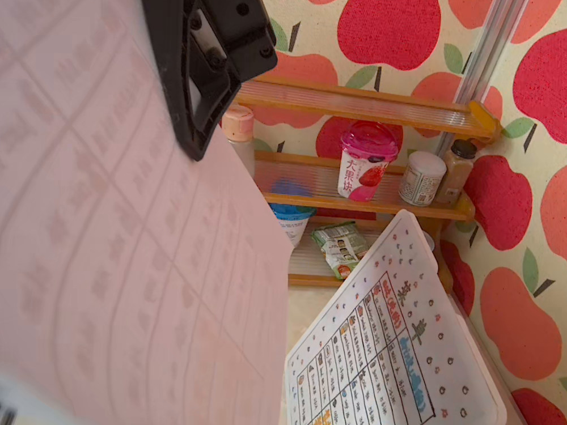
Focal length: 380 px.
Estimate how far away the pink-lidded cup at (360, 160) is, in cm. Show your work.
Actual size ≈ 8.1 cm
Opposite edges: (340, 159), (390, 162)
Size in pixels = √((390 − 340)² + (162 − 159)²) = 50 px
Depth = focal length × actual size / size in pixels = 380 × 8.1 / 50 = 61.6 cm
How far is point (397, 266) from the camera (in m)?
0.41
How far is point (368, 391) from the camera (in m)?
0.40
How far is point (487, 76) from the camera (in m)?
0.72
